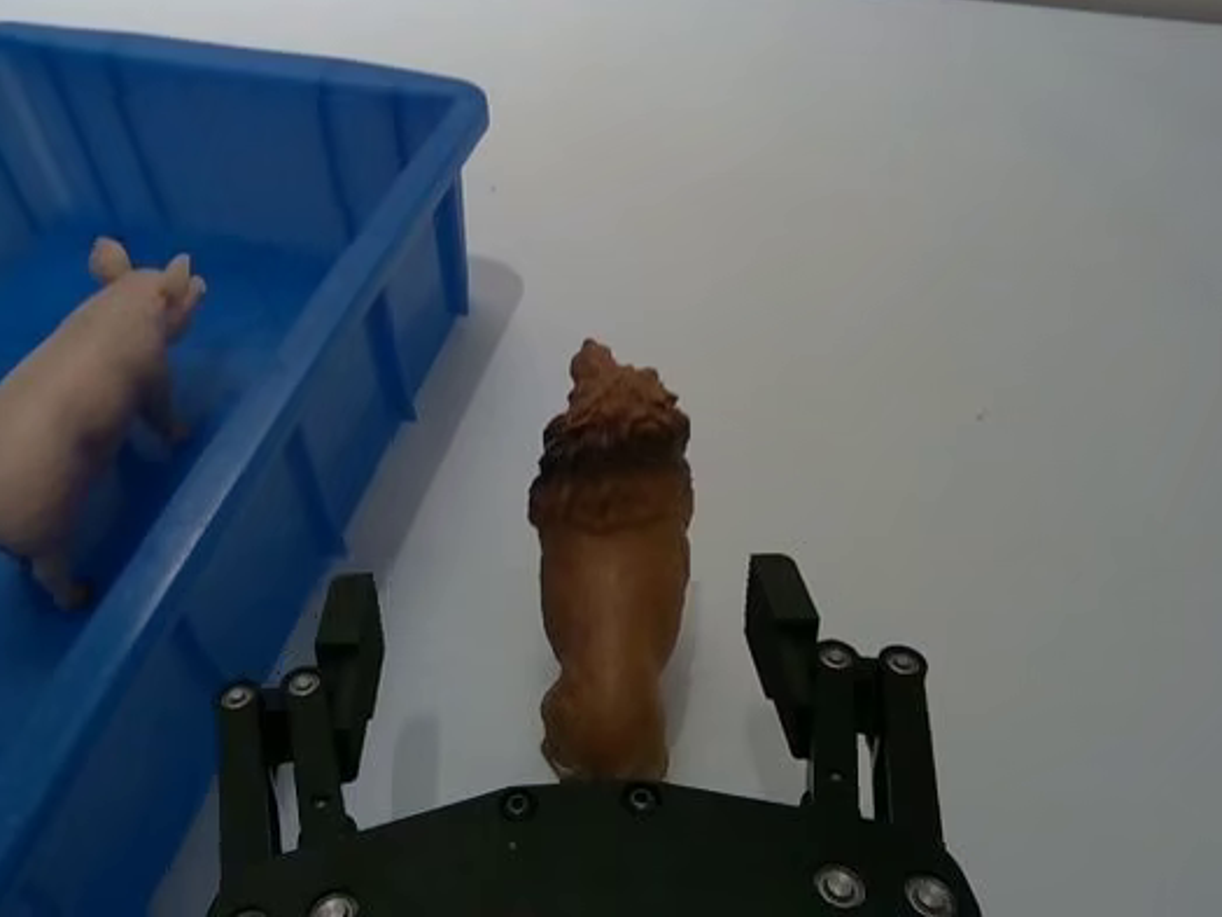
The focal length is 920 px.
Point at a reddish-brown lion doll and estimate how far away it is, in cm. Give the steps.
Location: (612, 533)
Edge pixels: (539, 558), (689, 558)
Apparent span = 689 - 539 = 150 px
Actual span ≈ 3.0 cm
Depth = focal length * actual span / apparent span = 920 * 3.0 / 150 = 18.4 cm
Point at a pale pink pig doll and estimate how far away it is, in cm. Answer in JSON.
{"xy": [64, 416], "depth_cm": 20.9}
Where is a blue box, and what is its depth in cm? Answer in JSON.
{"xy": [378, 311], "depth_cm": 22.6}
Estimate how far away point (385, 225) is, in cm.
22.0
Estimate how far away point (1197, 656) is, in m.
0.216
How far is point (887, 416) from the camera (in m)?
0.271
